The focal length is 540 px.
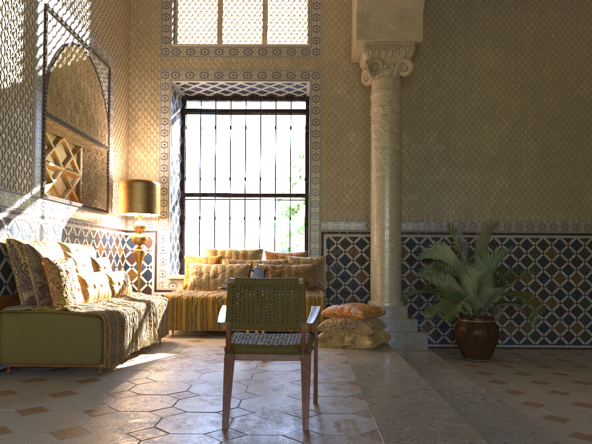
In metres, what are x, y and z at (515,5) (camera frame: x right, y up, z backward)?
(4.43, 4.37, -11.05)

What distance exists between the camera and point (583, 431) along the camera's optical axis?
17.5 feet

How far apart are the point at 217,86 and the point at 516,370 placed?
7.86 m

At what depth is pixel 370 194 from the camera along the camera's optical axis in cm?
1082

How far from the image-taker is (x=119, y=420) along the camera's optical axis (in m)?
4.42

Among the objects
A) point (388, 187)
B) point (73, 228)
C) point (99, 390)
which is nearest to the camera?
point (99, 390)

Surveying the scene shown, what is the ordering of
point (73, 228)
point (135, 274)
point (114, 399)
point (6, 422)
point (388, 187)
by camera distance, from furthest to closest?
1. point (135, 274)
2. point (388, 187)
3. point (73, 228)
4. point (114, 399)
5. point (6, 422)

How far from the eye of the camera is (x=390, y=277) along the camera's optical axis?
9.77 meters

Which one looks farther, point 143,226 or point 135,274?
point 135,274

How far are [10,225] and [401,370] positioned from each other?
5.11 meters

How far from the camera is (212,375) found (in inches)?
246

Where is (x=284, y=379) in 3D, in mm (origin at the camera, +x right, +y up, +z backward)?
(-130, -1784, -5997)

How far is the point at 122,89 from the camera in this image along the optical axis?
1067 cm

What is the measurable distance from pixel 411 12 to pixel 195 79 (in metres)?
4.37

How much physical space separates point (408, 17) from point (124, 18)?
5.50 m

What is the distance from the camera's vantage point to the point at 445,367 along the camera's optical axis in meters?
7.73

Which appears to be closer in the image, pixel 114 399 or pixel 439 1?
pixel 114 399

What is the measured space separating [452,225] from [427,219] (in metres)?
0.52

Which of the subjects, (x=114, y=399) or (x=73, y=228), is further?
(x=73, y=228)

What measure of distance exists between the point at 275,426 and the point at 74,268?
3.76 m

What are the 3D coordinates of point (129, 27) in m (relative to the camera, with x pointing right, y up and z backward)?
(-3.37, 3.91, -11.08)

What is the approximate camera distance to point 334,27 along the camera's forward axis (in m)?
11.1

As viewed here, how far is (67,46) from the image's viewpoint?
27.0ft
